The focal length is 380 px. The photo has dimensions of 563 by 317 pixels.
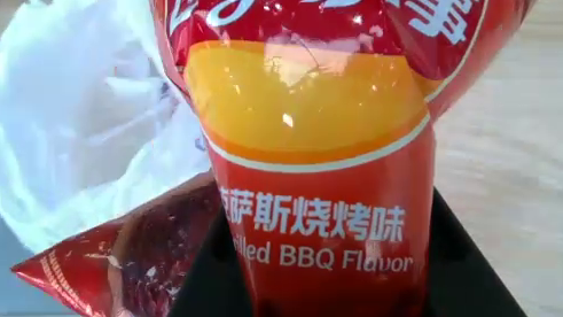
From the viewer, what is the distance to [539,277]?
23.4cm

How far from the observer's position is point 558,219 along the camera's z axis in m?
0.238

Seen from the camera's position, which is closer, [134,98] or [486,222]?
[486,222]

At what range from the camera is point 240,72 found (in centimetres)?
6.5

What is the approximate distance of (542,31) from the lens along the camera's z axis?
282 millimetres

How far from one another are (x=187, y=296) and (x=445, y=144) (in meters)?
0.257

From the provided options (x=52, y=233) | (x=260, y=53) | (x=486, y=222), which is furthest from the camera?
(x=52, y=233)

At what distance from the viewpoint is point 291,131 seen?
0.210 ft

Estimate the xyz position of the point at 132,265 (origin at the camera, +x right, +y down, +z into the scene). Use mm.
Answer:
(-43, 31, 109)

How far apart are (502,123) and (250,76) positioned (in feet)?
0.881

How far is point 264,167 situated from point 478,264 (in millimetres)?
52

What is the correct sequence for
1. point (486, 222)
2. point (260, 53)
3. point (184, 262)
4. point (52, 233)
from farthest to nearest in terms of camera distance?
1. point (52, 233)
2. point (486, 222)
3. point (184, 262)
4. point (260, 53)

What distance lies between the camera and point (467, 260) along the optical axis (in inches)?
3.17

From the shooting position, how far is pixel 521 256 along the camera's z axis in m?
0.241

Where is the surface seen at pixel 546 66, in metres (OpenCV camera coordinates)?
(0.199, -0.070, 0.272)

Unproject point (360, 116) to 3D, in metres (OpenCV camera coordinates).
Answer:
(0.013, -0.007, 0.063)

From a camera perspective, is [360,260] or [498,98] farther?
[498,98]

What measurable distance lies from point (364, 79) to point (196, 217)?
0.239 feet

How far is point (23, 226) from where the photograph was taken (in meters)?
0.391

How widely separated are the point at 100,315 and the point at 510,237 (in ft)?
0.820

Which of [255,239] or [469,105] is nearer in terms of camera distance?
[255,239]

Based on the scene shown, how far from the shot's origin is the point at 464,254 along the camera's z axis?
8.2 centimetres
